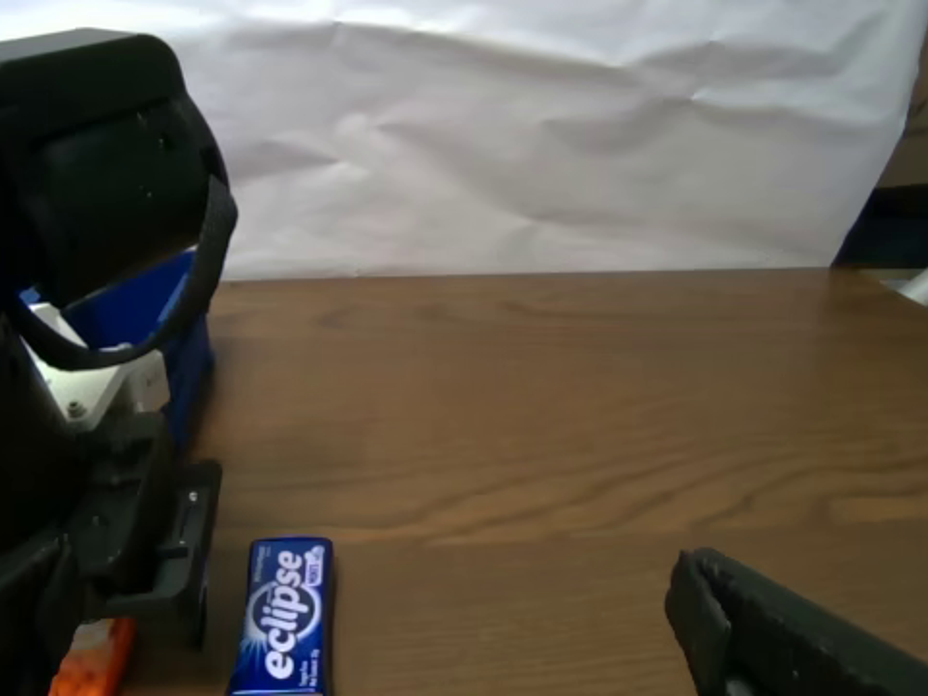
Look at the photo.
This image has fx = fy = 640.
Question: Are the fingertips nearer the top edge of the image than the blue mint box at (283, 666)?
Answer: yes

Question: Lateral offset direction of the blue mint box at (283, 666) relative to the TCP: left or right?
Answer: left

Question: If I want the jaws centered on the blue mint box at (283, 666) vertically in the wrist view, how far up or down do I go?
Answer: down 14.6 cm

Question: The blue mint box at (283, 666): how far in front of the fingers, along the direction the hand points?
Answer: 8.2 cm

